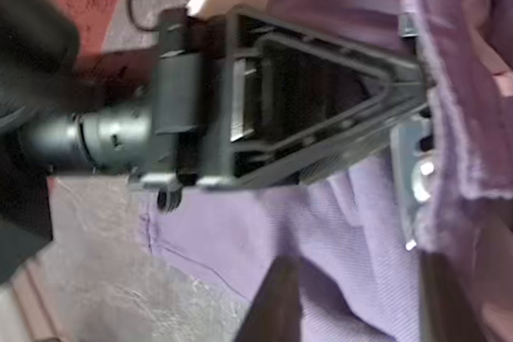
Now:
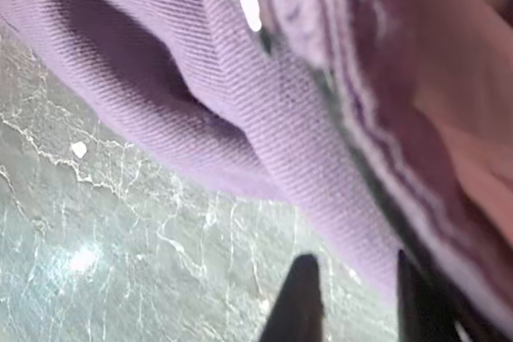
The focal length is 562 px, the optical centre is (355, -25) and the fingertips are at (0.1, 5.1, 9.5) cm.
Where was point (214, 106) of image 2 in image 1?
[366, 316]
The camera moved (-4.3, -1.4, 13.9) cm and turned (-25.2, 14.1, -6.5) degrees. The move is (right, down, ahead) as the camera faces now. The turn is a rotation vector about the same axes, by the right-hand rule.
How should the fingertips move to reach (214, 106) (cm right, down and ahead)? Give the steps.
Same point in image 1: (366, 316)
Lens distortion: small, but non-square pixels can throw off triangulation
Depth: about 14.7 cm
Right of the camera: about -3.7 cm
Down from the camera: about 3.2 cm
From the fingertips = (right, down, depth) - fingertips = (-3.7, 3.2, 14.7) - (0.1, 5.1, 9.5) = (-3.8, -1.9, 5.2) cm
If I closed now, would that point be between the fingertips? no
